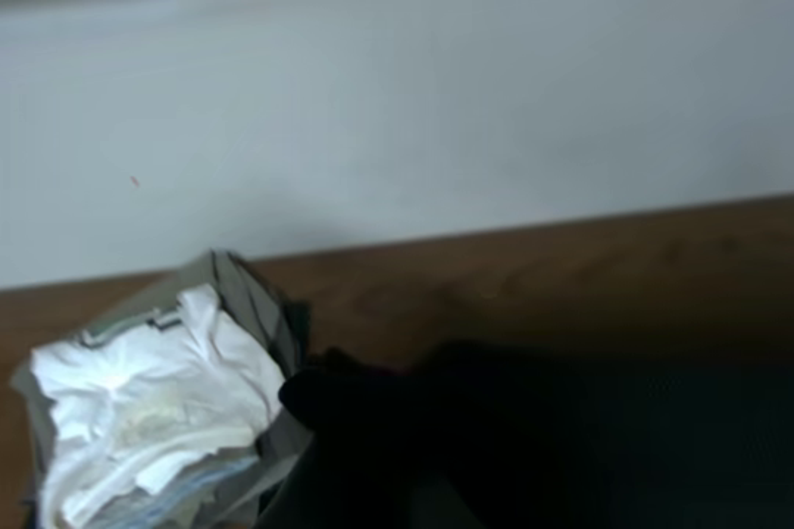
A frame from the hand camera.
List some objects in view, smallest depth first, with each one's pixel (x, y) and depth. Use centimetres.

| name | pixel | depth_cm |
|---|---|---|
| white cloth | [144, 406] | 46.2 |
| gray fabric bin | [250, 301] | 55.6 |

